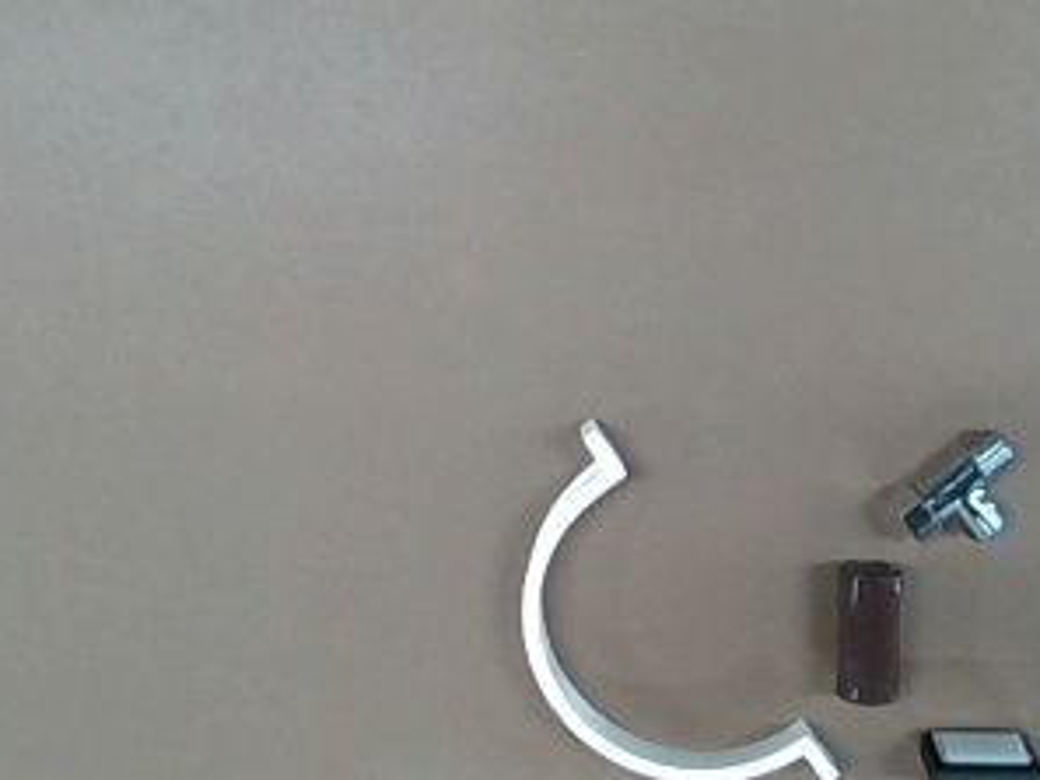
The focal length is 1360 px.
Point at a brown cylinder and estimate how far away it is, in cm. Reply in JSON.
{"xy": [870, 589], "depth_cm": 61.1}
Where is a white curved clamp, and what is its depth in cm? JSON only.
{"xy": [793, 746], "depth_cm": 62.6}
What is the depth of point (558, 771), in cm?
65.4
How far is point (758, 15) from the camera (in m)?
0.61
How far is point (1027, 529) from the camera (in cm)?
63.1
